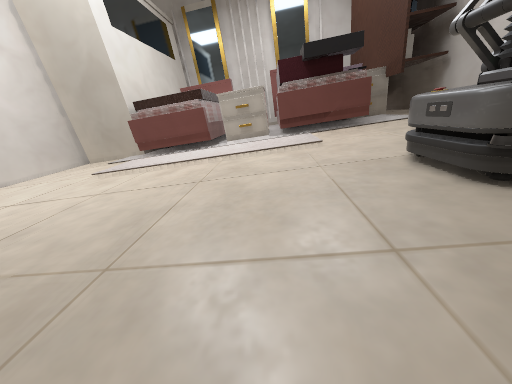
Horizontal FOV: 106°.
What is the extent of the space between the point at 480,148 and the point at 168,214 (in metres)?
0.92

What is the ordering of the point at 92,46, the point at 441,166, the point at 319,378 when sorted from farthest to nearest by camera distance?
the point at 92,46, the point at 441,166, the point at 319,378

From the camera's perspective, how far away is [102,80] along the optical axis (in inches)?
93.64

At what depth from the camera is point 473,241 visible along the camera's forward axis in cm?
34.2

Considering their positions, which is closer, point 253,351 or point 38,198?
point 253,351

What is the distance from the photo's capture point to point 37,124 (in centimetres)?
228.5

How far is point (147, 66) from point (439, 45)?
3846mm

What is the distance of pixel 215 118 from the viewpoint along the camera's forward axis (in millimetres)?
2716

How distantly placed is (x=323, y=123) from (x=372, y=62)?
1.08m

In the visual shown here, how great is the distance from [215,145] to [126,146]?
4.482 ft

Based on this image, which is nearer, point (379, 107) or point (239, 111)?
point (239, 111)

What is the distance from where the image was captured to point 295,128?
2690 mm

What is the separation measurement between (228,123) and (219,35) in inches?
117.69

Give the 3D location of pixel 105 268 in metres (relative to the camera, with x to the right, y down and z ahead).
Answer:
(-0.341, 0.174, 0.439)

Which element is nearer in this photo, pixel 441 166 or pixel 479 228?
pixel 479 228

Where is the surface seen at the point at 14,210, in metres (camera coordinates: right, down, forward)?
(-1.300, 0.100, 1.040)

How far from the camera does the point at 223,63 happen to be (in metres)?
4.26

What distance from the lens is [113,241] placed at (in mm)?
549

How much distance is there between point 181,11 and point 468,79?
196.94 inches

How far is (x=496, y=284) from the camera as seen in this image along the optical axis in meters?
0.27

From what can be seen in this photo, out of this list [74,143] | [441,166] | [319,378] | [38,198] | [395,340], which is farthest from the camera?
[74,143]

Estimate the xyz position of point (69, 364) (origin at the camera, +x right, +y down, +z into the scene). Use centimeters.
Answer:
(-24.8, 22.9, 25.7)

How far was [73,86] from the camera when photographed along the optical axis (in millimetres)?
2433
